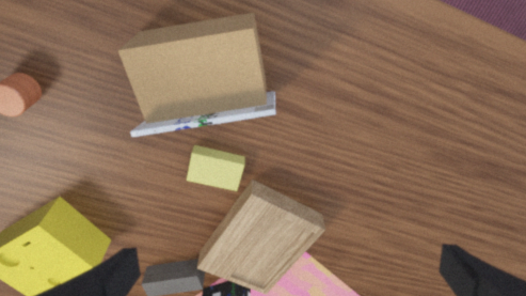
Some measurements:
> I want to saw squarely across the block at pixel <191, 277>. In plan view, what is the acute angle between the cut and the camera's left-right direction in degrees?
81 deg
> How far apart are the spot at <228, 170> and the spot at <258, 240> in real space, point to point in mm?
102 mm
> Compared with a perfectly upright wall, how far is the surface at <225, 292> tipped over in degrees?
0 deg
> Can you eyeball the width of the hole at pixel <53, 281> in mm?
15 mm
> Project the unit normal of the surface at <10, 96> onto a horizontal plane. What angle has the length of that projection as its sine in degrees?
1 deg
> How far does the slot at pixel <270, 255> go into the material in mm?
5 mm
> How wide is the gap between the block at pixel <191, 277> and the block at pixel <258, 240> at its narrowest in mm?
13 mm
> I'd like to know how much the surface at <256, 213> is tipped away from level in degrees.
0 deg
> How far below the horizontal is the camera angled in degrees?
61 deg
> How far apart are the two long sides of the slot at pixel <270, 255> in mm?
53 mm
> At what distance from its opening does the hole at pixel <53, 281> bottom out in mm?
4 mm
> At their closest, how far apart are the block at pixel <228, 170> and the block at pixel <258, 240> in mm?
12 mm
